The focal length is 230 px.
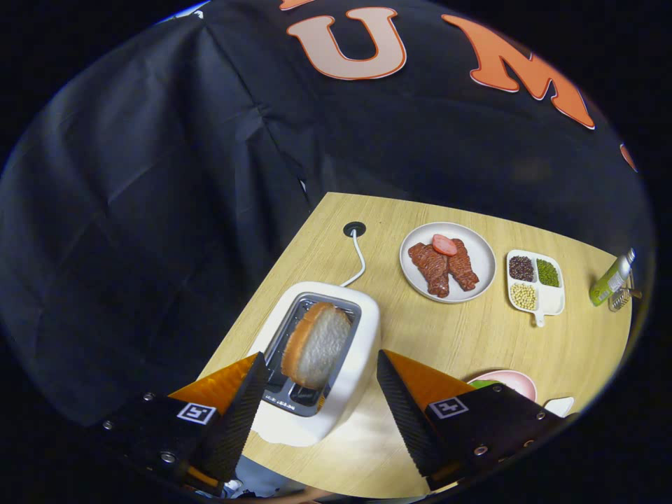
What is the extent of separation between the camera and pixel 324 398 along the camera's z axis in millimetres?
175

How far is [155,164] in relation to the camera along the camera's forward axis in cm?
48.7

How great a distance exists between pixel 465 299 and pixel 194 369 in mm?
929

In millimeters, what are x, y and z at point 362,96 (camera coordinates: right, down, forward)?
(84, -493, 494)

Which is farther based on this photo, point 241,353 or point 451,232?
point 451,232

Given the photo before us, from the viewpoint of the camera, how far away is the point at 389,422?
0.854 ft

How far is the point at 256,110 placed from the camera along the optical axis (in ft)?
2.065

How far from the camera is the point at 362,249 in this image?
52.1 centimetres

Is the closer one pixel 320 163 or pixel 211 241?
pixel 211 241

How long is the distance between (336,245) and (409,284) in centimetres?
20.7

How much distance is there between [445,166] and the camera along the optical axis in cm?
56.3

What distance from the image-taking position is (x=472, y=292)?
37.7 cm

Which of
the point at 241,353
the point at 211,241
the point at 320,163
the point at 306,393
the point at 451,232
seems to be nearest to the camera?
the point at 306,393

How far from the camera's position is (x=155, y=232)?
546 millimetres

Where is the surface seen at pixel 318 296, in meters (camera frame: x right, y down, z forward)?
(-0.021, 0.060, 0.267)

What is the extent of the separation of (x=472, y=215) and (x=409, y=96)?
39.0 cm

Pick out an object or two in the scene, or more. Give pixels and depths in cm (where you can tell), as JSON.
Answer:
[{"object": "pink plate", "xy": [513, 381]}, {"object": "white toaster", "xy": [348, 364], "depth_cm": 19.8}]

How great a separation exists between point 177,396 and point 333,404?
0.153 m
